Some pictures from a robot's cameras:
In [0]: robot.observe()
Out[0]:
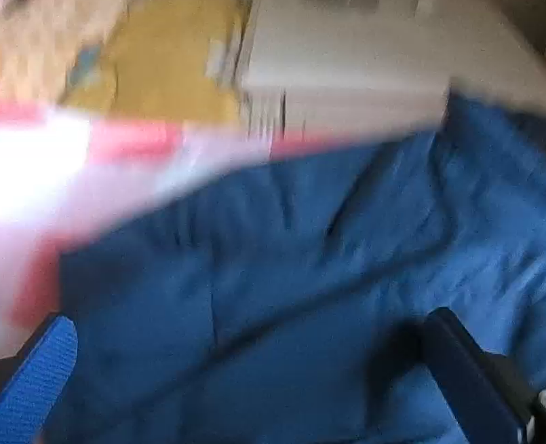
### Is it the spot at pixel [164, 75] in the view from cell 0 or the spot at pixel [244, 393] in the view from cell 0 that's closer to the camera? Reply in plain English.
Pretty sure it's the spot at pixel [244, 393] in the view from cell 0.

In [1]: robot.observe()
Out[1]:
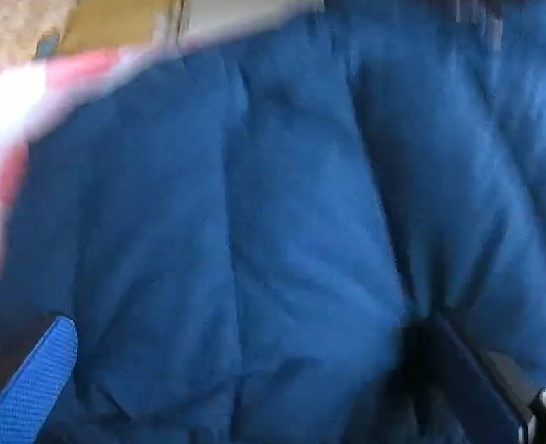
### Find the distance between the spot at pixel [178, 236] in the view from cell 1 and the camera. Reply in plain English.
0.121 m, roughly.

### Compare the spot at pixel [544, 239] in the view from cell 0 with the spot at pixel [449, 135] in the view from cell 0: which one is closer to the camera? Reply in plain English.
The spot at pixel [544, 239] in the view from cell 0 is closest.

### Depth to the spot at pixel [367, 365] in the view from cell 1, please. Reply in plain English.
Looks like 0.106 m.

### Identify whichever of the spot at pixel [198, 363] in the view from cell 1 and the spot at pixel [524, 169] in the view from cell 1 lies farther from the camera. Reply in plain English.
The spot at pixel [524, 169] in the view from cell 1 is further away.

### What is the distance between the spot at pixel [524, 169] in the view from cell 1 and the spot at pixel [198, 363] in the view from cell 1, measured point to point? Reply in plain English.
Roughly 0.123 m in a straight line.

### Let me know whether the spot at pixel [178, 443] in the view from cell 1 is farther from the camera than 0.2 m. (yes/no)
no

